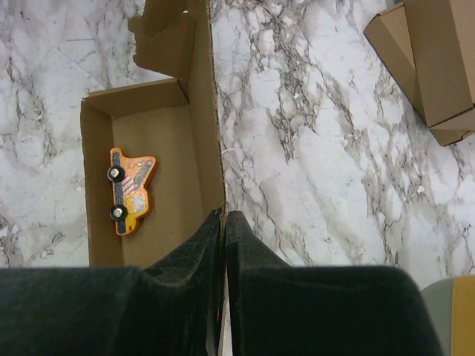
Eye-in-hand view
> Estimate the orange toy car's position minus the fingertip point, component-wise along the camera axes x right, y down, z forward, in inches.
(-4.0, -0.9, 5.5)
